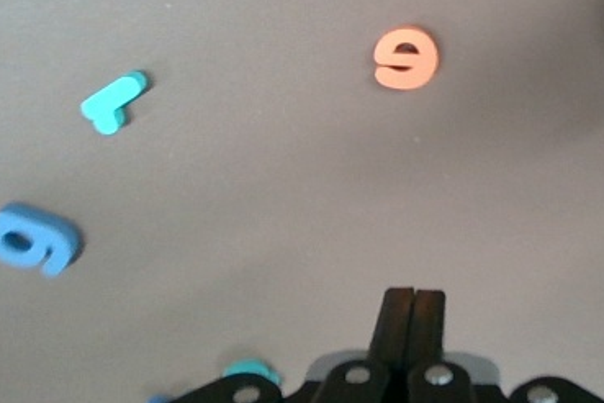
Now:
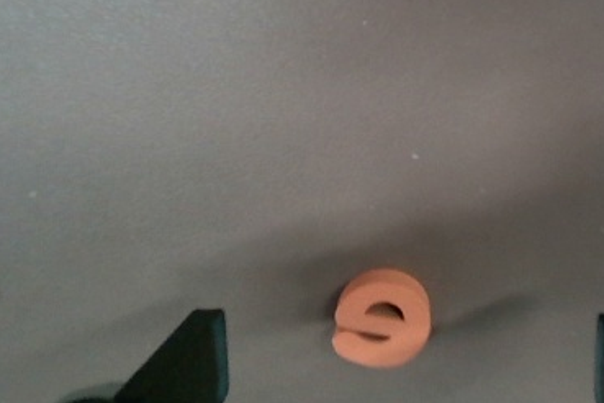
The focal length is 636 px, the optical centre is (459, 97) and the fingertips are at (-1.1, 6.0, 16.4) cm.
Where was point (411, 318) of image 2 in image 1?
[424, 52]
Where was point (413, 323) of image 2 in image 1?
[426, 56]
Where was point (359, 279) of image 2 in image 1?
[387, 32]
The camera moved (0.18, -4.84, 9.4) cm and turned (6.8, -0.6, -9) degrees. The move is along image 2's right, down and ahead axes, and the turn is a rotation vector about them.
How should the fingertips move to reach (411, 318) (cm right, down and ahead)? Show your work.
In image 1: (424, 52)
Lens distortion: small
Without the rotation = (424, 52) rotated by (-6.8, 0.6, 9) degrees = (432, 123)
Parallax in y = 123 - 318 = -195 px
Pixels from centre = 123 - 97 = 26 px
Depth = (focal length * move down - pixels from centre * move ahead) / parallax = (636 * (-4.84) - 26 * 9.4) / (-195) = (-3078.24 - 244.4) / (-195) = -3322.64 / (-195) = 17.0 cm
Right of the camera = (x - centre x) * depth / focal length = (411 - 459) * 17.0 / 636 = -1.3 cm
Down from the camera = (y - centre y) * depth / focal length = (318 - 97) * 17.0 / 636 = 5.9 cm
From the fingertips = (right, down, depth) - fingertips = (-1.3, 5.9, 17.0) - (-1.1, 6.0, 16.4) = (-0.2, -0.1, 0.6) cm
Between the fingers? maybe
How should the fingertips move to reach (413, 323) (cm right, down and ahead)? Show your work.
In image 1: (426, 56)
Lens distortion: small
Without the rotation = (426, 56) rotated by (-6.8, 0.6, 9) degrees = (434, 127)
Parallax in y = 127 - 323 = -196 px
Pixels from centre = 127 - 97 = 30 px
Depth = (focal length * move down - pixels from centre * move ahead) / parallax = (636 * (-4.84) - 30 * 9.4) / (-196) = (-3078.24 - 282) / (-196) = -3360.24 / (-196) = 17.1 cm
Right of the camera = (x - centre x) * depth / focal length = (413 - 459) * 17.1 / 636 = -1.2 cm
Down from the camera = (y - centre y) * depth / focal length = (323 - 97) * 17.1 / 636 = 6.1 cm
From the fingertips = (right, down, depth) - fingertips = (-1.2, 6.1, 17.1) - (-1.1, 6.0, 16.4) = (-0.1, 0.1, 0.7) cm
Between the fingers? maybe
